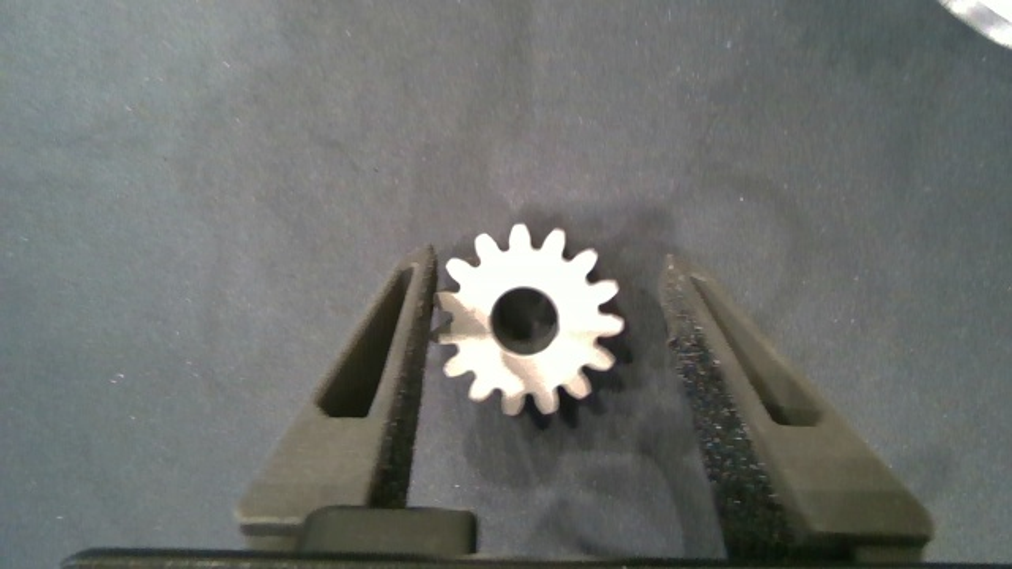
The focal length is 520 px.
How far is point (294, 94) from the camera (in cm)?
13.5
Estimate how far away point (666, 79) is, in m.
0.130
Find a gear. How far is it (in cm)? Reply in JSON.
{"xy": [528, 324], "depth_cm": 13.2}
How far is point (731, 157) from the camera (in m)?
0.131
